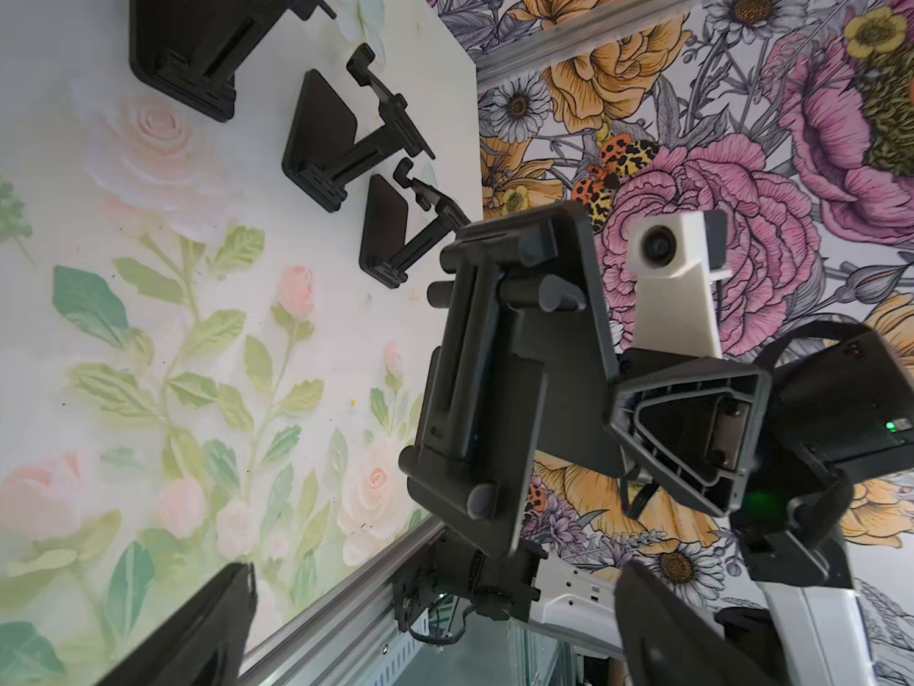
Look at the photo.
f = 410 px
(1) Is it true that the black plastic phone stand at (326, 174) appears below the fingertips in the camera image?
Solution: No.
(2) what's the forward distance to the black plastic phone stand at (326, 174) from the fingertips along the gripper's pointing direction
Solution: Estimated 14.1 in.
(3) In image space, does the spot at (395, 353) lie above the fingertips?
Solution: Yes.
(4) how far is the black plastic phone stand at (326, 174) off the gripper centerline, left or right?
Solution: Around 4.2 in left.
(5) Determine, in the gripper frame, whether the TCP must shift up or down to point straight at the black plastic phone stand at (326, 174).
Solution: Move the gripper up.
